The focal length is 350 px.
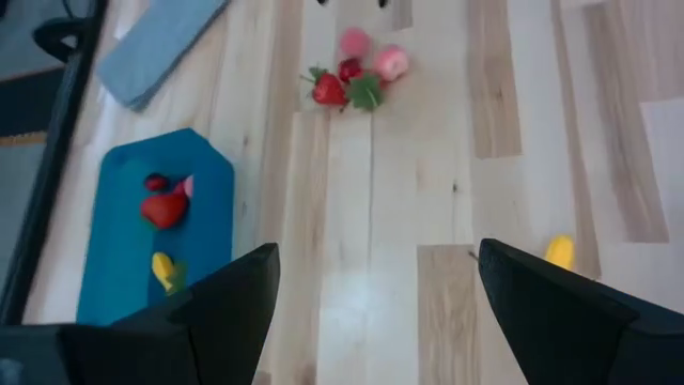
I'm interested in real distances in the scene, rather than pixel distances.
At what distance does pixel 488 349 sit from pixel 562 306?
223 mm

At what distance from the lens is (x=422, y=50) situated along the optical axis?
34.9 cm

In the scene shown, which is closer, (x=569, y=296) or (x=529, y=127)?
(x=569, y=296)

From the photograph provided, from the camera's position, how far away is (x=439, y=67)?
13.28 inches

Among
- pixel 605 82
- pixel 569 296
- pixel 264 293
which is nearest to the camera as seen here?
pixel 569 296

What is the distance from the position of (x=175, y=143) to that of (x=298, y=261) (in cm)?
17.5

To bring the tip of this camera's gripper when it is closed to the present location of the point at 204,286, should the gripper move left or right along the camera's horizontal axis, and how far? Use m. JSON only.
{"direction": "left", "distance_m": 0.040}

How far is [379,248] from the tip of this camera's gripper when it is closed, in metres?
0.203

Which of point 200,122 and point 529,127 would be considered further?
point 200,122

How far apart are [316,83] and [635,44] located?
27.8 centimetres

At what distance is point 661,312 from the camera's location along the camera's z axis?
6.1cm

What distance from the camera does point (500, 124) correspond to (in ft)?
0.996

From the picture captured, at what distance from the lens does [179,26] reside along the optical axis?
47.2 cm

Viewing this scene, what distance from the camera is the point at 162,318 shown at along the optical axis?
0.060 metres

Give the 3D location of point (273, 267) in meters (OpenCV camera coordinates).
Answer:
(-0.021, 0.021, 0.098)

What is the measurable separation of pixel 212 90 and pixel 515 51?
0.343 m

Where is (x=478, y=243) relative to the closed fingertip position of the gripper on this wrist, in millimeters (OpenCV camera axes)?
(99, 20, 174)

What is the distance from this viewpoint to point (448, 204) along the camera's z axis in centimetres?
30.0

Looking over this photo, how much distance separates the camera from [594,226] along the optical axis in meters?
0.260

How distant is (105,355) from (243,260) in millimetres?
49

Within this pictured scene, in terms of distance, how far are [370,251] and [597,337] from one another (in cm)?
25.2

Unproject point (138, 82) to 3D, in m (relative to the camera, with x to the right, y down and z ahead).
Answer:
(-0.280, -0.153, 0.464)

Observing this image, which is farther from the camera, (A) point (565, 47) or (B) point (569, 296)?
(A) point (565, 47)

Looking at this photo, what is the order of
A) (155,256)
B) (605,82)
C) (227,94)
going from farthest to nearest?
1. (227,94)
2. (155,256)
3. (605,82)

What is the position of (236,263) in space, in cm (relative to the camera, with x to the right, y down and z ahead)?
(-2.8, 1.7, 8.8)

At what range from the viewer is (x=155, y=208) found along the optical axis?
0.369m

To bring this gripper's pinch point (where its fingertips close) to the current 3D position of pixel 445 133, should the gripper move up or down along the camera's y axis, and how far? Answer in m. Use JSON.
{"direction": "up", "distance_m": 0.077}
